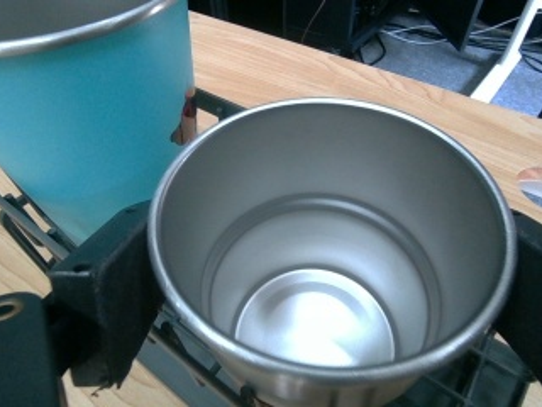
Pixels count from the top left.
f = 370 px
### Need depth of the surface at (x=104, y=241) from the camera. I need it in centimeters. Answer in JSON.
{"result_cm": 7}

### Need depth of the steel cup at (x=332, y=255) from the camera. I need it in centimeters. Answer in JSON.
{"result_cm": 13}

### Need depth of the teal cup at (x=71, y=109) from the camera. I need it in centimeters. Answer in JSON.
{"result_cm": 9}

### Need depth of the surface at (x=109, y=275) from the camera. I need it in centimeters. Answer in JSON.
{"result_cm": 7}

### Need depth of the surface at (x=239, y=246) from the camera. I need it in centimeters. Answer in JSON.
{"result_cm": 12}

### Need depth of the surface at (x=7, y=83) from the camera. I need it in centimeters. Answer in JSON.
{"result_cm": 8}

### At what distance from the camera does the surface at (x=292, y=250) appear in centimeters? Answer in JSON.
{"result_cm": 13}

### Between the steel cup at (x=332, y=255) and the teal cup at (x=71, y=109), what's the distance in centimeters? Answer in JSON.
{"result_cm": 9}

